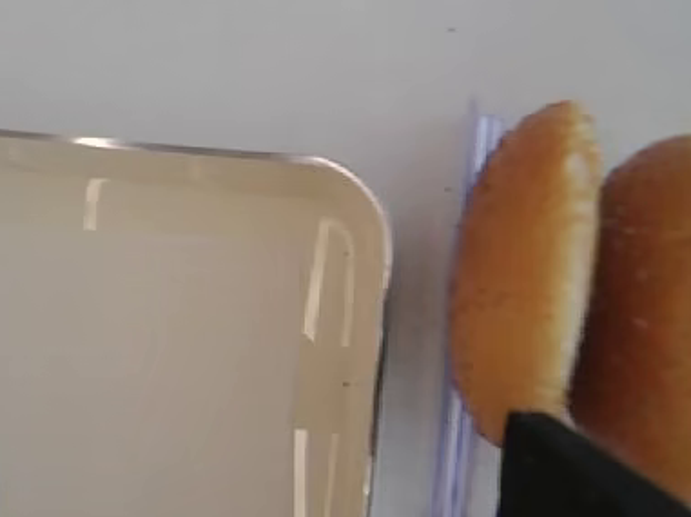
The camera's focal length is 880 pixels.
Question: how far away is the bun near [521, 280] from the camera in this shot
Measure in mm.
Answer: 197 millimetres.

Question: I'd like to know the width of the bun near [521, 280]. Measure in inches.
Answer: 1.3 inches.

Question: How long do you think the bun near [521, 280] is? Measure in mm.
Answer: 82 millimetres.

